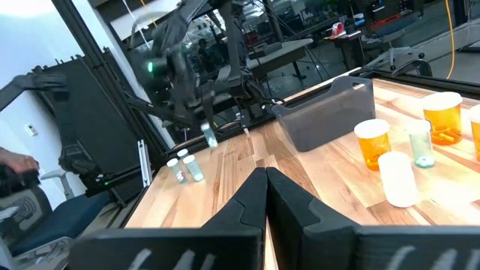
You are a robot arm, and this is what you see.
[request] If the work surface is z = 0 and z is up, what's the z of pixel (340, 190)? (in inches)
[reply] approx. 0 inches
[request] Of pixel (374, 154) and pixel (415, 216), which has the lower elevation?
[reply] pixel (415, 216)
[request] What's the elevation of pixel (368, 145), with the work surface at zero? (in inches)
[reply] approx. 2 inches
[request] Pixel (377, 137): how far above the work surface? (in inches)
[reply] approx. 2 inches
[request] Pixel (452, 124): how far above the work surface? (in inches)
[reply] approx. 1 inch
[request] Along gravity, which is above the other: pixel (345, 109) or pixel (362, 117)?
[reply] pixel (345, 109)
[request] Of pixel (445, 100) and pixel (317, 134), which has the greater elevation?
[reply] pixel (445, 100)
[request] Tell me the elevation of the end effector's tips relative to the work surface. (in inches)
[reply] approx. 7 inches
